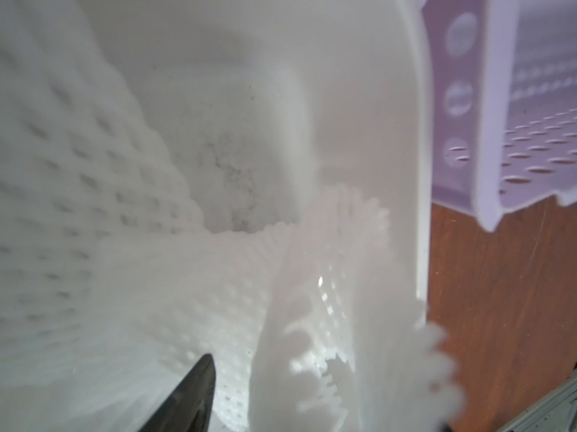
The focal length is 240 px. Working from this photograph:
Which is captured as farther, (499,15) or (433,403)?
(433,403)

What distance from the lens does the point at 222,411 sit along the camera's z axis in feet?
0.393

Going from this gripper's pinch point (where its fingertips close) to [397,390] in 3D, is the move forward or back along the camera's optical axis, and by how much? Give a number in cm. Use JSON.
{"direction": "back", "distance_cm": 2.1}

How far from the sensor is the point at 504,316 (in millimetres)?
257

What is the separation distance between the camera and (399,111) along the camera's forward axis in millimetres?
73

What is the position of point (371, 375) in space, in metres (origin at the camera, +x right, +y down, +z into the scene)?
(0.034, 0.060, 0.095)

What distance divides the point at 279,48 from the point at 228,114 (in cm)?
3.4

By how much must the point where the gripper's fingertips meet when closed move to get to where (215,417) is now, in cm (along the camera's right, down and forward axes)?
(-3.8, 3.6, 2.0)

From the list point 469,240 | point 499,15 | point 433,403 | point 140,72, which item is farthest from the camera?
point 469,240

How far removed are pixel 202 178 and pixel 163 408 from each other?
0.082m

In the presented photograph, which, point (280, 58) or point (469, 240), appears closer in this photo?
point (280, 58)

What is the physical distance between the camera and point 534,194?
0.081m

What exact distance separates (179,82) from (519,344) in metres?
0.433

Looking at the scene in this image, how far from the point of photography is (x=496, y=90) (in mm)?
53

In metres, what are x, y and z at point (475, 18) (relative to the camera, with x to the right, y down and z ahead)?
(0.040, -0.040, 0.052)

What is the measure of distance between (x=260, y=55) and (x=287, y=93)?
0.018 metres

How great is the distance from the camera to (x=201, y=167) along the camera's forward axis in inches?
4.45

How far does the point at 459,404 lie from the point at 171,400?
35.3 cm

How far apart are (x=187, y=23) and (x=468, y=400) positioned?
1.398 ft

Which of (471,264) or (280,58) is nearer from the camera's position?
(280,58)

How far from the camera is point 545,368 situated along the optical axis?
0.347m

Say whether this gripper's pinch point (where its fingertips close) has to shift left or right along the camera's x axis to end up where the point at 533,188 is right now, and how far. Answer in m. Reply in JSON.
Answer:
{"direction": "right", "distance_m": 0.084}

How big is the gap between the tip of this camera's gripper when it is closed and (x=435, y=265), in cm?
15.2

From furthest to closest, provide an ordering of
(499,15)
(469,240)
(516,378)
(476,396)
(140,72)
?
(516,378)
(476,396)
(469,240)
(140,72)
(499,15)

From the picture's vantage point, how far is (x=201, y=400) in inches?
3.09

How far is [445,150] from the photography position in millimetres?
69

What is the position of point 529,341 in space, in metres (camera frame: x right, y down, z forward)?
(0.312, 0.152, 0.300)
